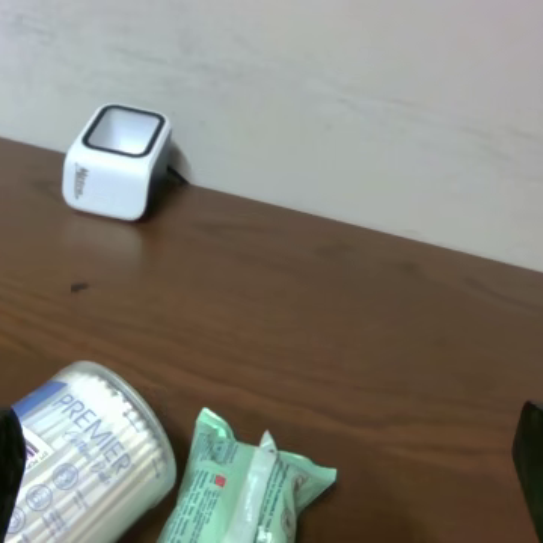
**If you push the white cube scanner sideways from its right side, as seen from the camera, does it move toward the gripper or away from the gripper?**
Away from the gripper.

**Rebuilding this photo as paper cutout layers, should the long green plastic packet seen at (252, 484) be placed in front of the white cube scanner?**
Yes.

**A tray lid slides in from the camera's right side. Which is hidden first: the long green plastic packet seen at (252, 484) or the white cube scanner?**
The long green plastic packet.

**Reading the picture upward from its lower edge, which comes last, the long green plastic packet seen at (252, 484) or the white cube scanner?**
The white cube scanner.

**To stretch a string straight from the camera to one object, which needs the shorter string, the long green plastic packet seen at (252, 484) or the white cube scanner?**
The long green plastic packet.

